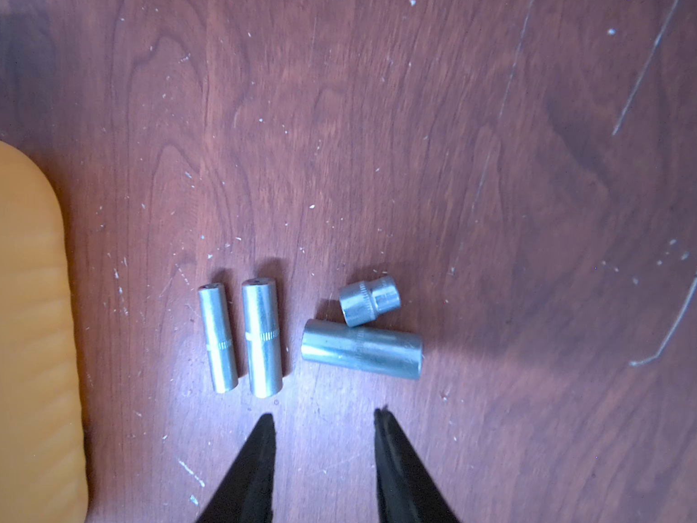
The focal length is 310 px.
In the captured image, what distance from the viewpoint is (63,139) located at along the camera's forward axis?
146 millimetres

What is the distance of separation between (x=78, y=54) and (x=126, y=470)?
0.672 ft

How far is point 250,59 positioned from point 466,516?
0.675ft

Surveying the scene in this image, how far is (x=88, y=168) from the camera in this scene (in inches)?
5.74

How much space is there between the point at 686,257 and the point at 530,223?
50 millimetres

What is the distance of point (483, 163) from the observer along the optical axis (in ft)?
0.386

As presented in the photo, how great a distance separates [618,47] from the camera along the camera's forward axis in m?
0.107

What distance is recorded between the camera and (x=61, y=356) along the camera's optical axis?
0.148 meters

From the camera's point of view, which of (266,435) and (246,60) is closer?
(266,435)

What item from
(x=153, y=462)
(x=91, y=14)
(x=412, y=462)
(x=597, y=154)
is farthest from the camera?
(x=153, y=462)

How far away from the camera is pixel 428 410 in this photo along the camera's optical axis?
13.3 centimetres

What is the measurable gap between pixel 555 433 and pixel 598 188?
89 mm

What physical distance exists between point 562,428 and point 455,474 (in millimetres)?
47

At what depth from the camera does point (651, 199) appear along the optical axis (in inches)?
4.37

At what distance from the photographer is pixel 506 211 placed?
11.9 cm

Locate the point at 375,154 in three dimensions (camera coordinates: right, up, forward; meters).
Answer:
(0.010, 0.040, 0.124)

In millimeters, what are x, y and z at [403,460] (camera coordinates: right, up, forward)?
(13, -44, 74)

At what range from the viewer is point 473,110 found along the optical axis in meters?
0.116

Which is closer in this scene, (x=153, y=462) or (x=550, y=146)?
(x=550, y=146)

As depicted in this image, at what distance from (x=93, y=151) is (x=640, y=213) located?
23.3 cm

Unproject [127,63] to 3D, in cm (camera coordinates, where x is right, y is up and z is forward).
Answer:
(-10.3, 8.6, 13.6)

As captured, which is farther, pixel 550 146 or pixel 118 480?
pixel 118 480

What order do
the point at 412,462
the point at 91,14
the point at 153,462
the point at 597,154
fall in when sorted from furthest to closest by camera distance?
the point at 153,462 > the point at 91,14 > the point at 597,154 > the point at 412,462
